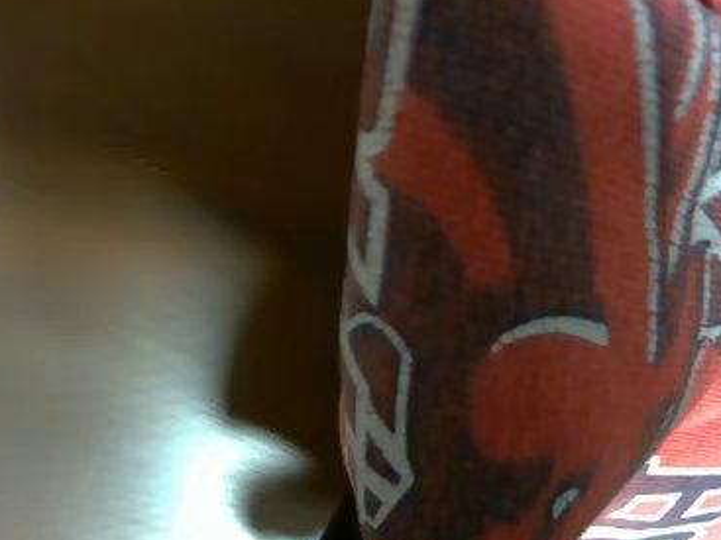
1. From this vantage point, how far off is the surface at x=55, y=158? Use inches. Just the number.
5
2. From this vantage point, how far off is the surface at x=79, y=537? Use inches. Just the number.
6
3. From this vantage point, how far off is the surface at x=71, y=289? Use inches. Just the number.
5
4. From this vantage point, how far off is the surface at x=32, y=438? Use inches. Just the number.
6
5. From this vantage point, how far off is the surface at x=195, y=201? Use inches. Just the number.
5
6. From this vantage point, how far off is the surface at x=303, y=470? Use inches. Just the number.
6
